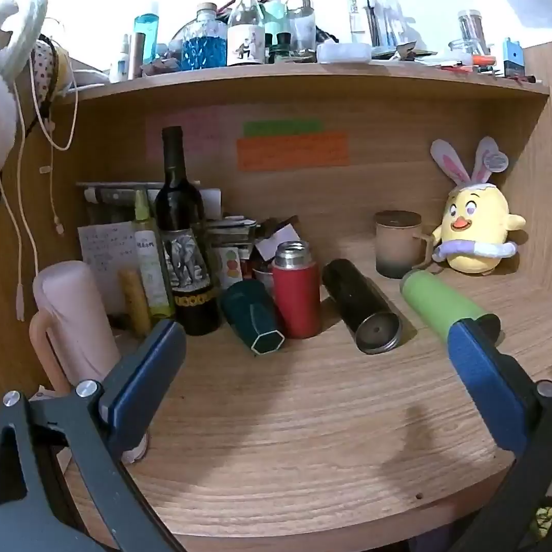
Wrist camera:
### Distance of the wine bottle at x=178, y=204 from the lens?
15.0in or so.

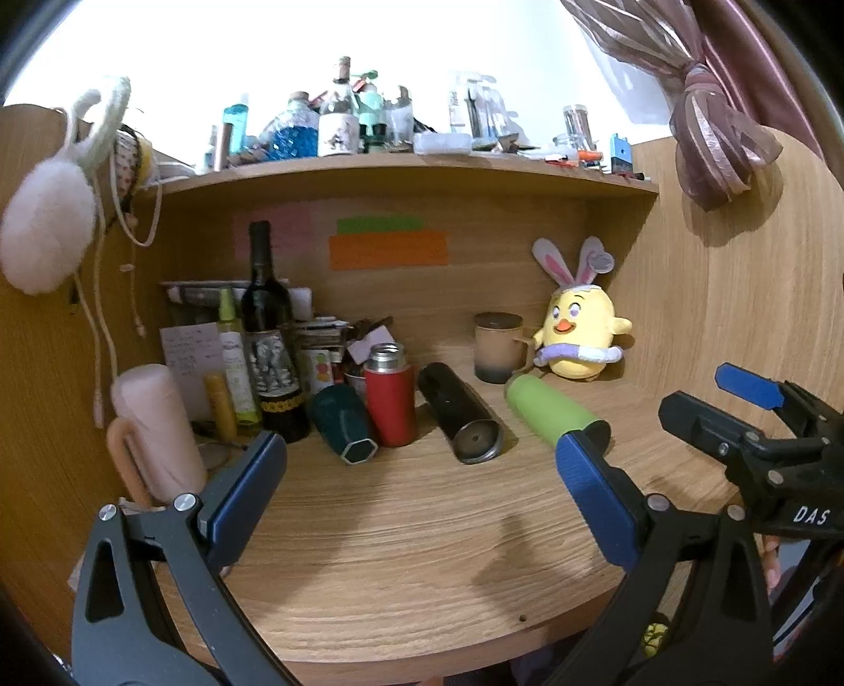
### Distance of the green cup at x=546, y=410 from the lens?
14.8in or so.

